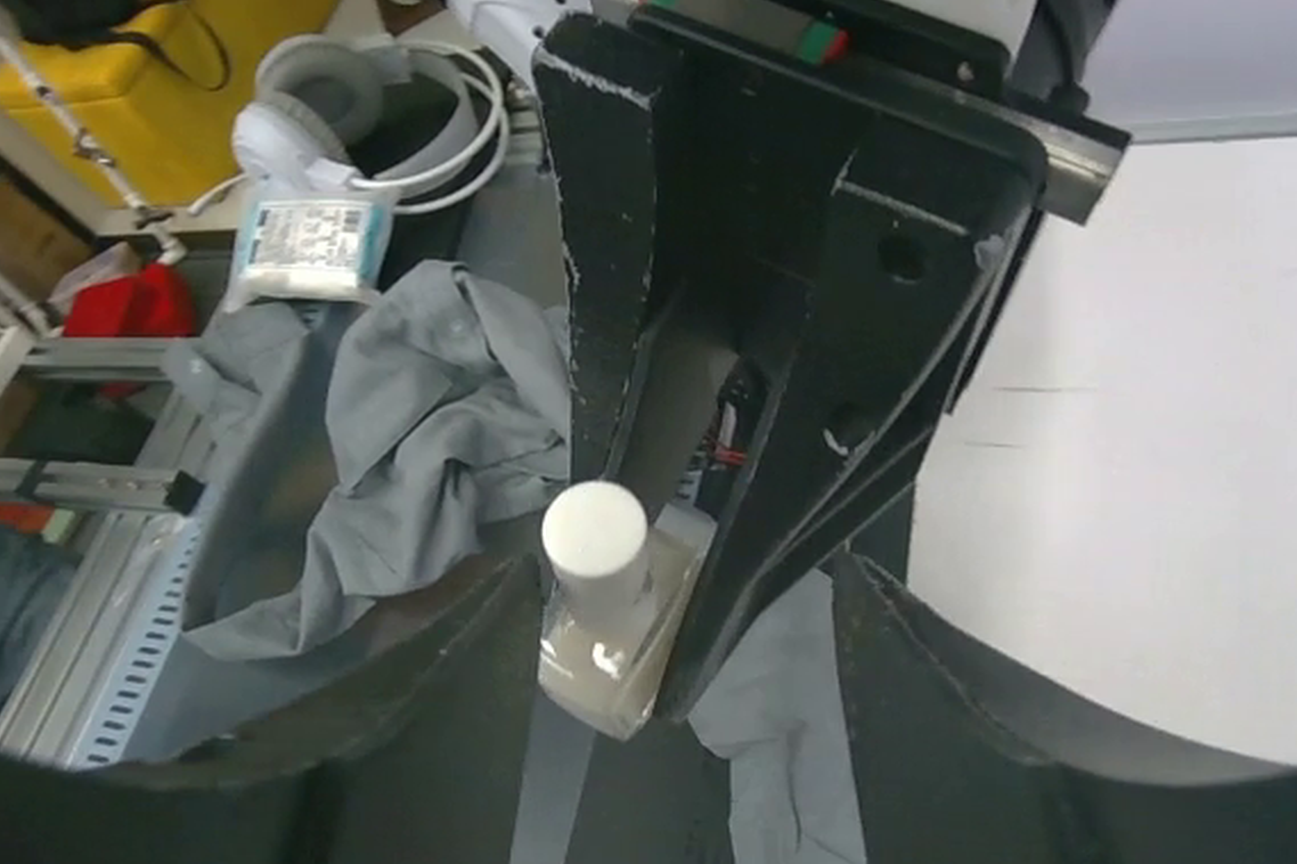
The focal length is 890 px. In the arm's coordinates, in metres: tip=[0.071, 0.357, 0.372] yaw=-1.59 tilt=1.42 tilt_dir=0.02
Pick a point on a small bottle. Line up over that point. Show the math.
Small bottle: at (625, 573)
Going straight down, the gripper lands at: (687, 581)
Offset right in the picture ≈ -0.005 m
Offset up in the picture ≈ -0.006 m
Picture right, in the arm's axes = (cos(yaw), sin(yaw)) = (cos(-1.59), sin(-1.59)) = (-0.019, -1.000)
Picture up, in the arm's axes = (-sin(yaw), cos(yaw)) = (1.000, -0.019)
Move = offset right * picture right + offset up * picture up = -0.005 * (-0.019, -1.000) + (-0.006) * (1.000, -0.019) = (-0.006, 0.005) m
Goal = tip + move = (0.071, 0.357) + (-0.006, 0.005) = (0.065, 0.362) m
Distance to move = sqrt((-0.006)^2 + 0.005^2) = 0.008 m
Already lined up (within 0.02 m)? 0.008 < 0.02, so yes
